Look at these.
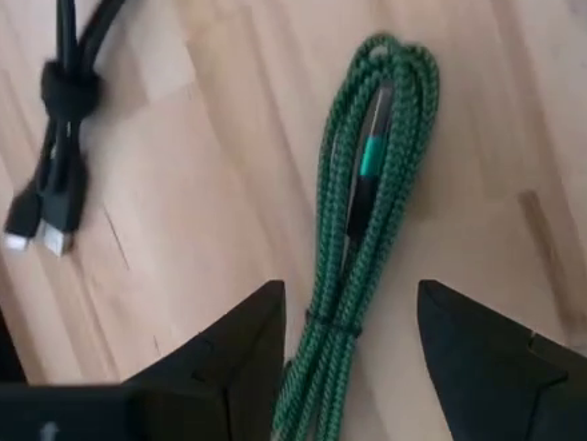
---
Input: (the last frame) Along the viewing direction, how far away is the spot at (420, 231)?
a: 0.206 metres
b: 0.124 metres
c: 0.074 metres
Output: b
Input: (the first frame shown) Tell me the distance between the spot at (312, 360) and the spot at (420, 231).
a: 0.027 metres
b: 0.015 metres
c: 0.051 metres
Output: c
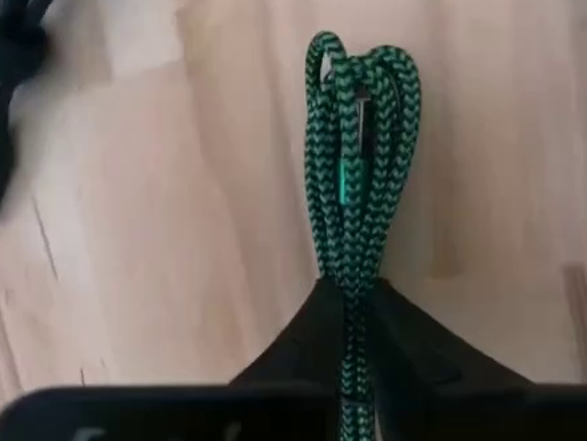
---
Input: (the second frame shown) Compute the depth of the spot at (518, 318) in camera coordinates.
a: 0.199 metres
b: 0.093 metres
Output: b
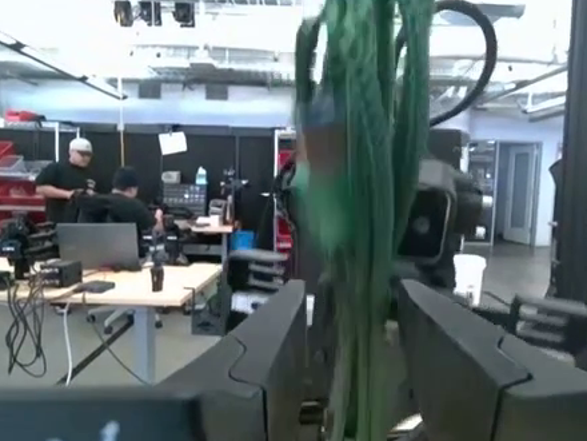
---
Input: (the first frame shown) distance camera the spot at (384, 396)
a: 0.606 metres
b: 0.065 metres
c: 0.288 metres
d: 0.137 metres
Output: d
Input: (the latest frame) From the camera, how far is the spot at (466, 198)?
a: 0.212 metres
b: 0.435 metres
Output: a
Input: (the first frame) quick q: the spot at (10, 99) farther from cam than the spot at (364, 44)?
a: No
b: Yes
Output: b
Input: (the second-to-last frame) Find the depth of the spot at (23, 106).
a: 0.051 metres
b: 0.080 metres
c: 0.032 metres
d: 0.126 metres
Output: d
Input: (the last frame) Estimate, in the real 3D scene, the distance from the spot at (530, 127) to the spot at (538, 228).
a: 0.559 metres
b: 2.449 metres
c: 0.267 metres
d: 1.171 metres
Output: d
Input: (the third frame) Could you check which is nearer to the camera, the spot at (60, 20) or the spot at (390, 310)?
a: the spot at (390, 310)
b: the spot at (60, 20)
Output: a
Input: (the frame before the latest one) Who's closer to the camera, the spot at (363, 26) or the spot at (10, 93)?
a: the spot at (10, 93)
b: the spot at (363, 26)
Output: b
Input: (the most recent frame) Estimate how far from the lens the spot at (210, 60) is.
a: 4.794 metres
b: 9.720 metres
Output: a
